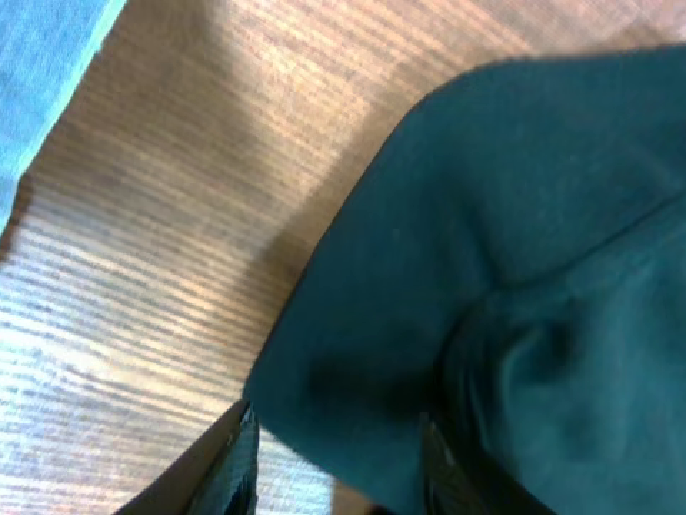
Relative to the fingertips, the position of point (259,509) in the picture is lower.
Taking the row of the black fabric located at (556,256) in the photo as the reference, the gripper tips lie below it.
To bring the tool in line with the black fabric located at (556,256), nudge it right.
